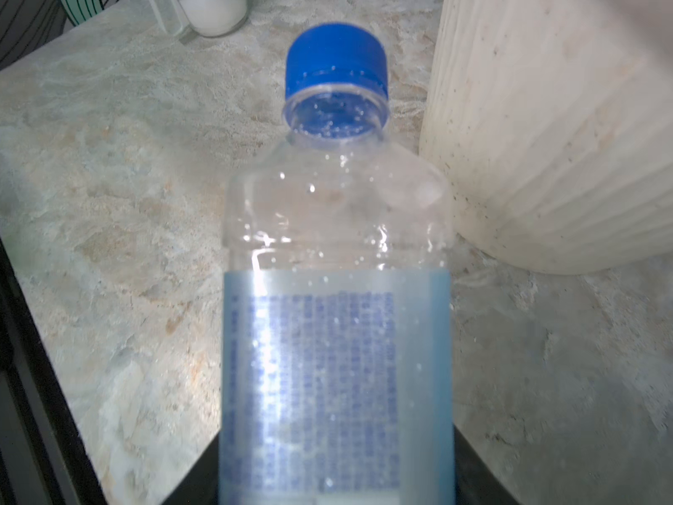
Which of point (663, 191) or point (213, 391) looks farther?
point (213, 391)

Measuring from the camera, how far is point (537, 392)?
21.3cm

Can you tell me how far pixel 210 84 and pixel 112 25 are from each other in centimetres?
19.4

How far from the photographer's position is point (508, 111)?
135 mm

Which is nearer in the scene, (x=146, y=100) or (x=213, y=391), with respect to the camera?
(x=213, y=391)

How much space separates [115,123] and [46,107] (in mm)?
102

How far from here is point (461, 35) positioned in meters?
0.14

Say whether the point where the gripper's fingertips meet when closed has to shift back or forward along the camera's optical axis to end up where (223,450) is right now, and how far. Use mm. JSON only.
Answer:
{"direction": "back", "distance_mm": 37}

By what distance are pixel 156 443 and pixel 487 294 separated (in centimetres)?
28.6

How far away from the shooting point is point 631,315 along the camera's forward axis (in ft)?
0.74

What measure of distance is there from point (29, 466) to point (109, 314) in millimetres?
113

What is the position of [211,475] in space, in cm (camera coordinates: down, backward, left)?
(4.5, -6.2, 2.7)

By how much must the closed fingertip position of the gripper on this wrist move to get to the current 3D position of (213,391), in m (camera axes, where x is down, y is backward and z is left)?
(0.056, -0.136, 0.098)

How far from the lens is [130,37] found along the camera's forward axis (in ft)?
1.23

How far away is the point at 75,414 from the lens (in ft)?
0.77

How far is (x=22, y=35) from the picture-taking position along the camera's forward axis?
0.40 meters

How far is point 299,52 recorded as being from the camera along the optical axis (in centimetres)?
8.1

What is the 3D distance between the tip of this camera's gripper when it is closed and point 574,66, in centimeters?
14.1

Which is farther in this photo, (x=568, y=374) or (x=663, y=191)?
(x=568, y=374)

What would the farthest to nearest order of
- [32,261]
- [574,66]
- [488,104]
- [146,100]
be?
[146,100], [32,261], [488,104], [574,66]

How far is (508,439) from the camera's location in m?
0.21

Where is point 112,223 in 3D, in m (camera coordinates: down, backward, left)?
(-0.027, -0.287, 0.227)

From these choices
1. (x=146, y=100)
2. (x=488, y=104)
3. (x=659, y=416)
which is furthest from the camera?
(x=146, y=100)

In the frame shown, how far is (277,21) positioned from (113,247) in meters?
0.32

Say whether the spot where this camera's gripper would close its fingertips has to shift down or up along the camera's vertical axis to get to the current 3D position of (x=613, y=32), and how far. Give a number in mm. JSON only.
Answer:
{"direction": "up", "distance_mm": 112}

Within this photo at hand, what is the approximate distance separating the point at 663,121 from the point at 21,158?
0.53 meters

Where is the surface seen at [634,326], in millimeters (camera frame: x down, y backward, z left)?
(54, -222, -232)
